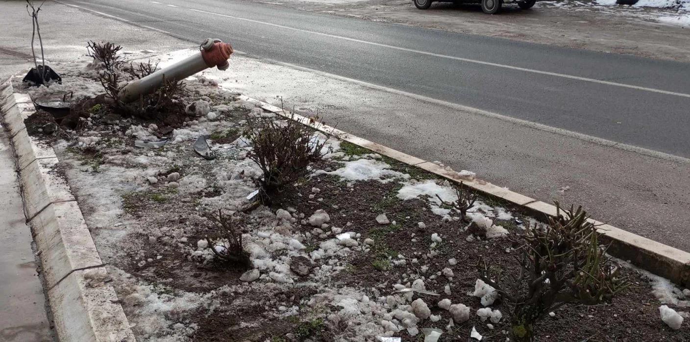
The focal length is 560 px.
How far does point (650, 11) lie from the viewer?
16891mm

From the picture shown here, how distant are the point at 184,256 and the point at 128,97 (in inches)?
119

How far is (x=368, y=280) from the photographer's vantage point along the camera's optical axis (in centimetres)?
335

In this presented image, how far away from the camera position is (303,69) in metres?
9.70

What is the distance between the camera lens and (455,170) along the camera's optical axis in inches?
208

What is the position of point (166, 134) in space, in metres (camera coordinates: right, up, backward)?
(-1.81, 0.37, -5.68)

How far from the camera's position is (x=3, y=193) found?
4605 millimetres

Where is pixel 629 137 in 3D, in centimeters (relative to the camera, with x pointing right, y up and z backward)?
(316, 38, -625)

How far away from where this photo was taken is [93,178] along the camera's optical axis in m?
4.64

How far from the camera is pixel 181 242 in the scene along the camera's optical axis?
12.2 feet

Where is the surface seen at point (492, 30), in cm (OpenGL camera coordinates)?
(372, 355, -1413)

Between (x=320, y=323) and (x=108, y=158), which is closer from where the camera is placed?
(x=320, y=323)

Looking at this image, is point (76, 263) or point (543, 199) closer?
point (76, 263)

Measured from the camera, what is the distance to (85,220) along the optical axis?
3.90m

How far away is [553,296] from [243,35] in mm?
11567

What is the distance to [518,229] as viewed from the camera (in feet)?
12.8

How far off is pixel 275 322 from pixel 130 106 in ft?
12.4

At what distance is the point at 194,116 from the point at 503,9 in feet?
48.7

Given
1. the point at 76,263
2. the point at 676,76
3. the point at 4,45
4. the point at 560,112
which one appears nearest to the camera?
the point at 76,263

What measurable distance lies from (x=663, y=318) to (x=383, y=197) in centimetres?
206

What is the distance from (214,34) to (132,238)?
33.5 ft

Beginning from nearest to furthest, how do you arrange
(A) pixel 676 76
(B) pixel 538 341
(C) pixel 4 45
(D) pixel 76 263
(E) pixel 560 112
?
(B) pixel 538 341
(D) pixel 76 263
(E) pixel 560 112
(A) pixel 676 76
(C) pixel 4 45
